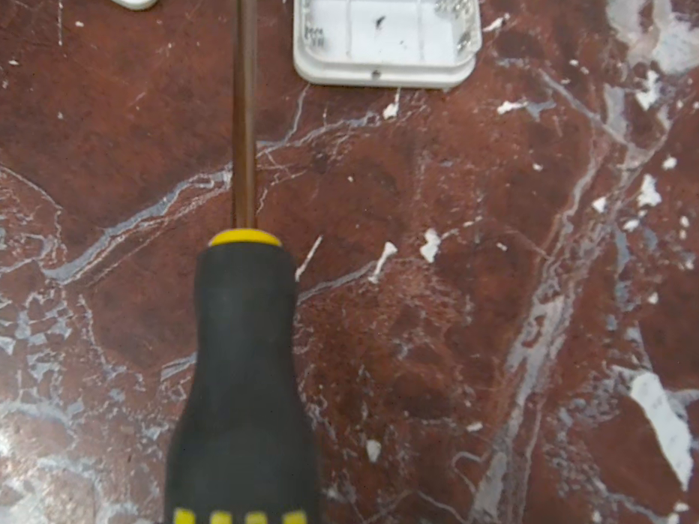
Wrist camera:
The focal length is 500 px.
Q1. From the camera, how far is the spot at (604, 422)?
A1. 15.4 cm

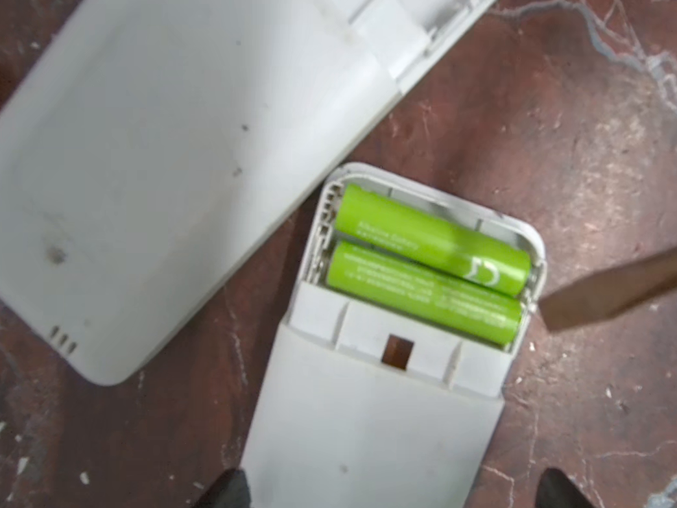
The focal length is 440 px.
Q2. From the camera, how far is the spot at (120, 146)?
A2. 9.2 cm

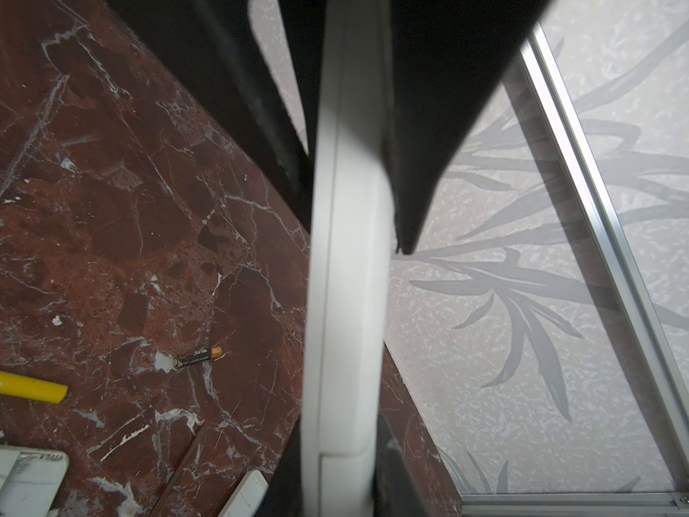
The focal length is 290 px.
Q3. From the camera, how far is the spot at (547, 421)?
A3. 54.9 cm

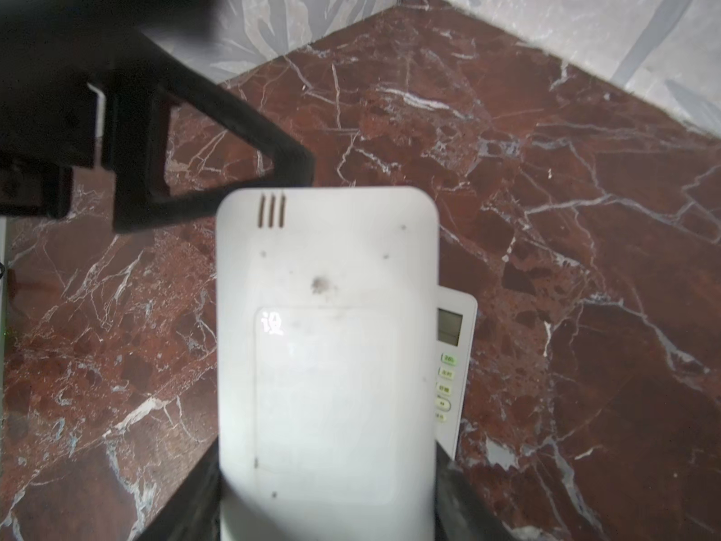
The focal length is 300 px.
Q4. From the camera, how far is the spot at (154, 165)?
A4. 10.5 cm

